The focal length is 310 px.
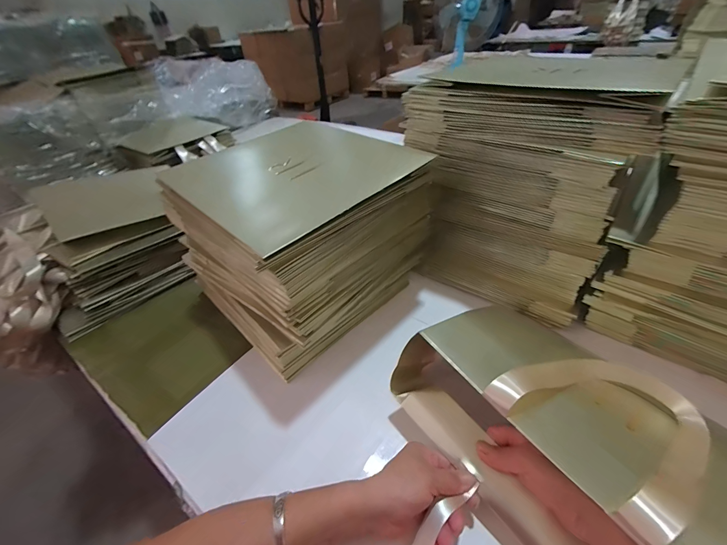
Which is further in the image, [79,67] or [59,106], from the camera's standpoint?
[79,67]

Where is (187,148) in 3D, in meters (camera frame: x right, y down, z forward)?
(-0.599, -0.422, 1.064)

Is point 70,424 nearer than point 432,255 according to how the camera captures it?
No

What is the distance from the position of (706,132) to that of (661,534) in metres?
0.36

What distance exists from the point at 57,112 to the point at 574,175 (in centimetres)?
147.9

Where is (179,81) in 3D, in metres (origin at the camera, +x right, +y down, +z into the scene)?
(-1.179, -1.222, 2.006)

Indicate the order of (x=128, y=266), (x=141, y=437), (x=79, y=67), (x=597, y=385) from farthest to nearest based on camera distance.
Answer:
1. (x=79, y=67)
2. (x=128, y=266)
3. (x=141, y=437)
4. (x=597, y=385)

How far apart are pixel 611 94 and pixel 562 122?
0.05 metres

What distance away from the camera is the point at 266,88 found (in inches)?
62.34

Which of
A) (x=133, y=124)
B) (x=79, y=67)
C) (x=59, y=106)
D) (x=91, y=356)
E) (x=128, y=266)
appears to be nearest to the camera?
(x=91, y=356)

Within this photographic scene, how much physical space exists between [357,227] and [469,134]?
216 mm

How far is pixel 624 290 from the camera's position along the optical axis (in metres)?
0.43

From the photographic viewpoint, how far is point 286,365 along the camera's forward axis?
0.45 m

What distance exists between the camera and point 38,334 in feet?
1.88

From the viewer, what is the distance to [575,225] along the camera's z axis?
1.457 ft

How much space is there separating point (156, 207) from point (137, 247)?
0.290 ft

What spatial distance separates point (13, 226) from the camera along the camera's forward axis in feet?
2.04

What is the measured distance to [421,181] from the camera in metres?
0.45

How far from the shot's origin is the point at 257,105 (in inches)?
62.00

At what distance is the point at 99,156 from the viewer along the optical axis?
113.3 centimetres

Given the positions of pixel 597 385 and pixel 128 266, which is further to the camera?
pixel 128 266

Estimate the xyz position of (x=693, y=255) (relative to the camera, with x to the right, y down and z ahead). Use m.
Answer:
(0.372, -0.019, 0.353)

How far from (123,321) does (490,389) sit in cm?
63.5
